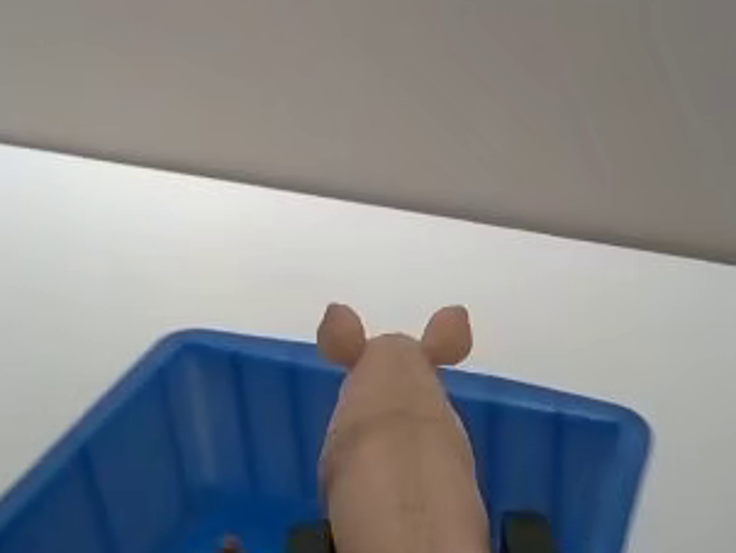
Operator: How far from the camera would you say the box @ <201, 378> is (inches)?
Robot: 14.2 in.
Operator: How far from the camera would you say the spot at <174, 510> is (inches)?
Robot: 14.4 in.
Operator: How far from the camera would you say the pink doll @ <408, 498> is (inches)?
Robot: 6.1 in.
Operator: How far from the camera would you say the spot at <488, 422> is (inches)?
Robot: 12.7 in.
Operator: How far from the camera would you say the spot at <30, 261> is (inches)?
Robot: 22.3 in.
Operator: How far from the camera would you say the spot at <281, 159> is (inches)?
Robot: 25.3 in.
